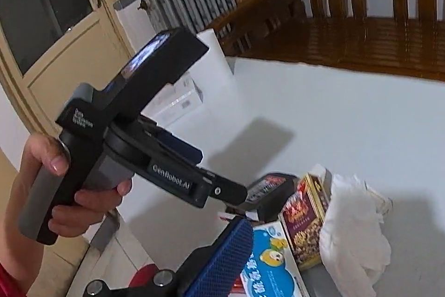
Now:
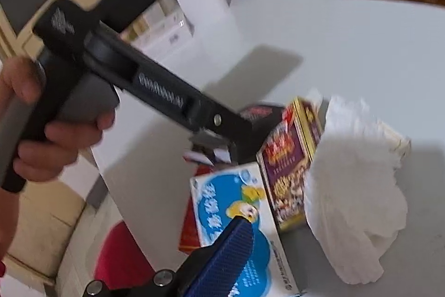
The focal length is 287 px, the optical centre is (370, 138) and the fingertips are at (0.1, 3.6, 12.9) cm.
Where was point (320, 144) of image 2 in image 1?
[328, 209]
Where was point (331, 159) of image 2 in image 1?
[336, 219]
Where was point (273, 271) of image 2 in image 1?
out of view
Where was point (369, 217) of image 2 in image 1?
[364, 256]
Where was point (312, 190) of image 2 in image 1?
[324, 238]
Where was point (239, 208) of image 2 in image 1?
[269, 254]
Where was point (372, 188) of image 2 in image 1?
[365, 237]
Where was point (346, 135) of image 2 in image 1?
[345, 201]
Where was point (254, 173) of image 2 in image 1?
[278, 229]
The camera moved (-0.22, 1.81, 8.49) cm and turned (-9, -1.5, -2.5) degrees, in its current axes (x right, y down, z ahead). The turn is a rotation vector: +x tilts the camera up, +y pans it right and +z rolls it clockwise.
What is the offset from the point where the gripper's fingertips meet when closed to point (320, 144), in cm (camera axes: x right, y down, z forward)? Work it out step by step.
In image 1: (328, 209)
Lens distortion: too large to triangulate
Depth ~ 16.9 cm
Right of the camera = (x - centre x) * depth / focal length = (320 - 370) * 16.9 / 287 = -2.9 cm
Down from the camera = (y - centre y) * depth / focal length = (144 - 138) * 16.9 / 287 = 0.4 cm
From the fingertips = (right, down, depth) - fingertips = (-2.9, 0.4, 16.9) - (0.1, 3.6, 12.9) = (-3.0, -3.2, 4.0) cm
Would the fingertips close on that exact spot? no
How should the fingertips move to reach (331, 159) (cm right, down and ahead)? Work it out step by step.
In image 1: (336, 219)
Lens distortion: too large to triangulate
Depth ~ 16.4 cm
Right of the camera = (x - centre x) * depth / focal length = (331 - 370) * 16.4 / 287 = -2.2 cm
Down from the camera = (y - centre y) * depth / focal length = (159 - 138) * 16.4 / 287 = 1.2 cm
From the fingertips = (right, down, depth) - fingertips = (-2.2, 1.2, 16.4) - (0.1, 3.6, 12.9) = (-2.3, -2.4, 3.5) cm
Would the fingertips close on that exact spot? no
